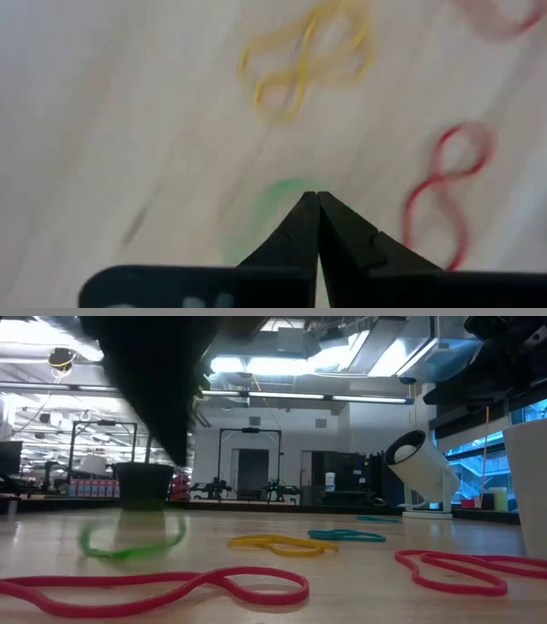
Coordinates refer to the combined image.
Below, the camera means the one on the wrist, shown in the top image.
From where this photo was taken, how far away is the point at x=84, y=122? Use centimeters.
Approximately 17 cm
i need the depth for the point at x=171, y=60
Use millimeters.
Approximately 164 mm
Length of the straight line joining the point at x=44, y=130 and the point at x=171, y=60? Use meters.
Approximately 0.08 m
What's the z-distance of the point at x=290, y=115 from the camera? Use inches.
Approximately 6 in
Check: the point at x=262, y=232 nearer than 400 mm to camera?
Yes
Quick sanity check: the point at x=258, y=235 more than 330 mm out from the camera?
No
